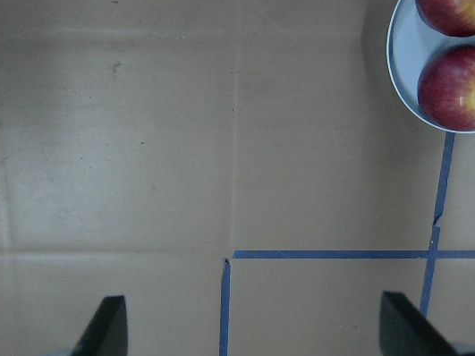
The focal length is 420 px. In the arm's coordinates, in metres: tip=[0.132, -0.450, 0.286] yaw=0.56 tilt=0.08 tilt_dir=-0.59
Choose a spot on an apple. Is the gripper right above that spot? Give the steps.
Apple: pixel (462, 80)
Going straight down, the gripper lands at: (224, 162)
Offset right in the picture ≈ 0.209 m
Offset up in the picture ≈ 0.083 m
Picture right, in the arm's axes = (cos(yaw), sin(yaw)) = (cos(0.56), sin(0.56)) = (0.847, 0.531)
Picture up, in the arm's axes = (-sin(yaw), cos(yaw)) = (-0.531, 0.847)
Move = offset right * picture right + offset up * picture up = 0.209 * (0.847, 0.531) + 0.083 * (-0.531, 0.847) = (0.133, 0.181) m
Goal = tip + move = (0.132, -0.450) + (0.133, 0.181) = (0.265, -0.269) m
Length of the move = sqrt(0.133^2 + 0.181^2) = 0.225 m
Lined up (within 0.02 m)? 0.225 >= 0.02, so no
